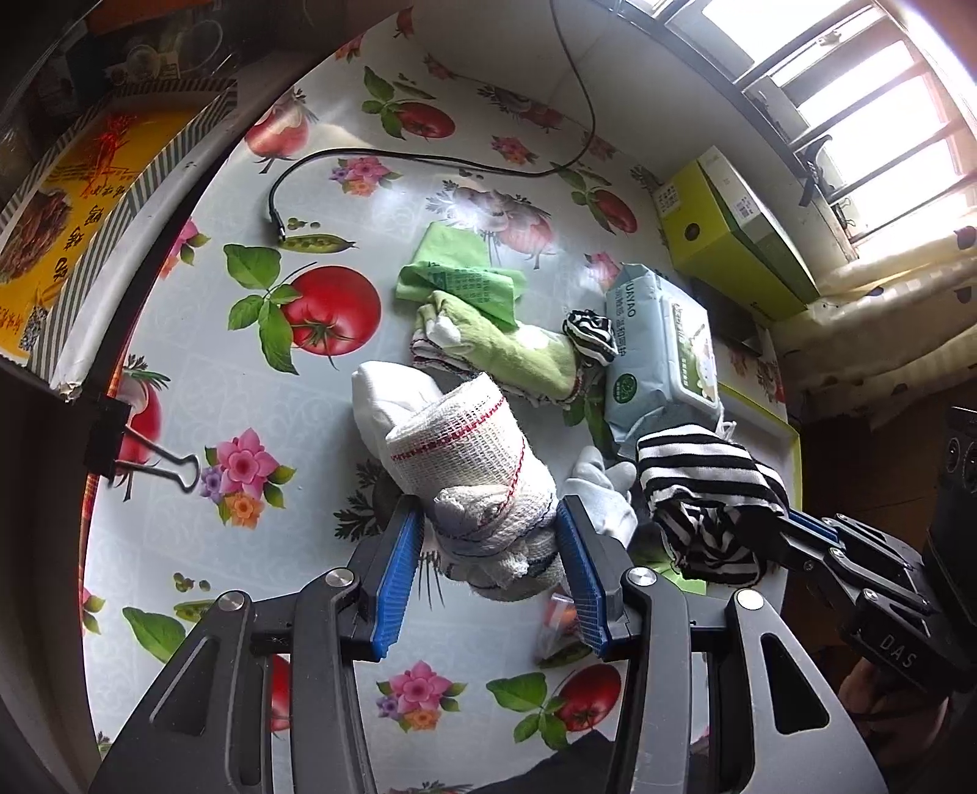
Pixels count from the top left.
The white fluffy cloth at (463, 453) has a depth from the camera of 4.2 in.
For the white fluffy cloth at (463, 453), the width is 1.6 in.
